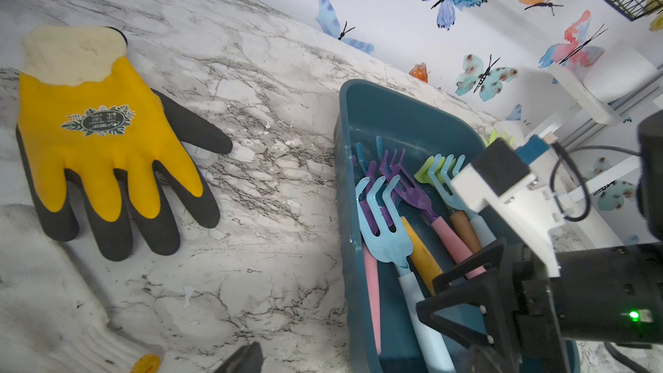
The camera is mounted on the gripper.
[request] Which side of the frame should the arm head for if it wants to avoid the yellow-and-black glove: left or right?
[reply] right
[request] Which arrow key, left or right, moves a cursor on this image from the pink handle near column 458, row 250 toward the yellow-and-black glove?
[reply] left
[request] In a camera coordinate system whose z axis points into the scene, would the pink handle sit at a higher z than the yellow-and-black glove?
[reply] yes
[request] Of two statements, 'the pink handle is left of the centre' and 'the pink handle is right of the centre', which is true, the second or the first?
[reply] the second
